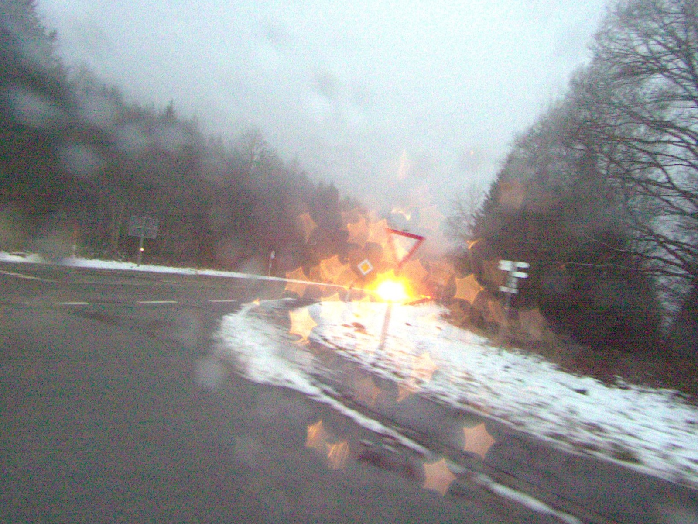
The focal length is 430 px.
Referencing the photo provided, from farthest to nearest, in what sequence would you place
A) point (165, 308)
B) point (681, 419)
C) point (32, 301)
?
point (165, 308)
point (32, 301)
point (681, 419)

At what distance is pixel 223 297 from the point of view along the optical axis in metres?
16.1

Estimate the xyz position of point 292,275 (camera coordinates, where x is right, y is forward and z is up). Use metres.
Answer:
(-8.16, 62.77, -1.97)

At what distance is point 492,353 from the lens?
12565mm

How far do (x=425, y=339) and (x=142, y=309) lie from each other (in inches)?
313

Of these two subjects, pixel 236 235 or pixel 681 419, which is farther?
pixel 236 235

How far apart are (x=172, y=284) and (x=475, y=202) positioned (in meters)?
17.0

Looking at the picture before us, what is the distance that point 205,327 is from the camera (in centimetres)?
919

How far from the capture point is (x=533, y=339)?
52.4 ft

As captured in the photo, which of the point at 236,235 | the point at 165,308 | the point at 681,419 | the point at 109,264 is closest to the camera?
the point at 681,419

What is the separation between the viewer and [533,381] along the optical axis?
8.11 m

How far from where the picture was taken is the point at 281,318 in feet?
39.4

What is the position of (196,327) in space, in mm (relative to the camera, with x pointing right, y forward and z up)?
(-3224, 9073, -1330)

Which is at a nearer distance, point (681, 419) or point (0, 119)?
point (681, 419)

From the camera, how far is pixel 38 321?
24.0ft

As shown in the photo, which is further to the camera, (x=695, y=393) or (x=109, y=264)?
(x=109, y=264)

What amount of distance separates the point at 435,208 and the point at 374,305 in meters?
16.8

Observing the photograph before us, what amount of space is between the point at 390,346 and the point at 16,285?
9.95 metres

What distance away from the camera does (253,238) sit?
57.2 m

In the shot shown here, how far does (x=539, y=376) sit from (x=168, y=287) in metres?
13.6

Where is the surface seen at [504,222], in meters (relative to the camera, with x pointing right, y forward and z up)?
(8.44, 23.35, 2.08)

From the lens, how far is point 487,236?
24.4 m

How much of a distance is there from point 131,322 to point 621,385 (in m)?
11.0
